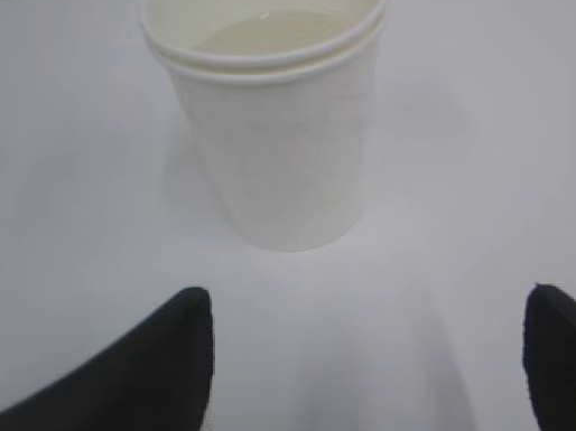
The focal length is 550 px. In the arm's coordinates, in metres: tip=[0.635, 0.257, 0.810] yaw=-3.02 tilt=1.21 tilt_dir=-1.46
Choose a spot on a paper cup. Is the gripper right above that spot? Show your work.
Paper cup: pixel (269, 100)
Spot straight below the gripper: (362, 429)
Gap right in the image ≈ -0.026 m
Gap up in the image ≈ 0.051 m
Image right, in the arm's axes = (cos(yaw), sin(yaw)) = (cos(-3.02), sin(-3.02)) = (-0.993, -0.121)
Image up, in the arm's axes = (-sin(yaw), cos(yaw)) = (0.121, -0.993)
Move = gap right * image right + gap up * image up = -0.026 * (-0.993, -0.121) + 0.051 * (0.121, -0.993) = (0.032, -0.047) m
Target = tip + move = (0.635, 0.257) + (0.032, -0.047) = (0.667, 0.210) m
Length of the move = sqrt(0.032^2 + (-0.047)^2) = 0.057 m
Lined up (within 0.02 m)? 0.057 >= 0.02, so no
